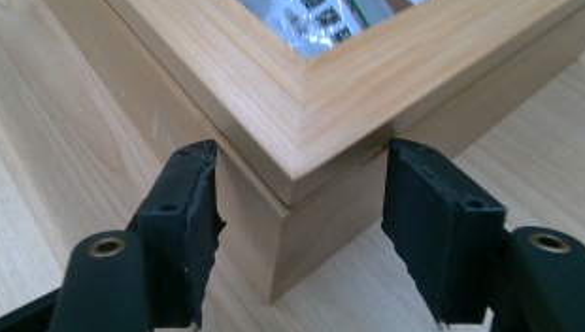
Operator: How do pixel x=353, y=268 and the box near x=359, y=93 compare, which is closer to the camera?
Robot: The box near x=359, y=93
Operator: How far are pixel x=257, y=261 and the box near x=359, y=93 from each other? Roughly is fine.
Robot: 6 cm
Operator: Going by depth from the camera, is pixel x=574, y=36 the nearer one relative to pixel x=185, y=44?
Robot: No
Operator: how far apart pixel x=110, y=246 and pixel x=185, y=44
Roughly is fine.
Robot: 4 cm
